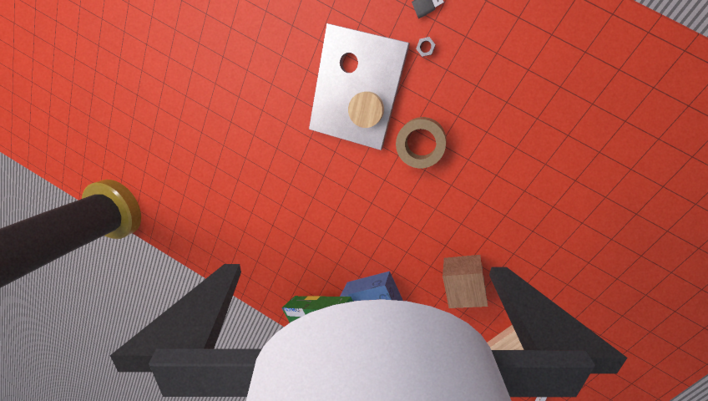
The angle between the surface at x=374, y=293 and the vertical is 90°.
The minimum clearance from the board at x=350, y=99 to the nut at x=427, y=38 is 0.008 metres.
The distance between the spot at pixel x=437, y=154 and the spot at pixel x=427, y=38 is 0.112 metres.
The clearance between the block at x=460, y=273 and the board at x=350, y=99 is 0.150 metres.
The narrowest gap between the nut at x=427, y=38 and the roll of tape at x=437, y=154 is 0.059 metres.
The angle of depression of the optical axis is 65°.
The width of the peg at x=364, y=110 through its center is 0.037 metres.
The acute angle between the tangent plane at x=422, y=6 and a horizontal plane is 1°.
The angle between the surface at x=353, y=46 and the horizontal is 0°.
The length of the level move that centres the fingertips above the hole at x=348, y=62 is 0.118 metres.
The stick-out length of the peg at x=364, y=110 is 0.010 metres.
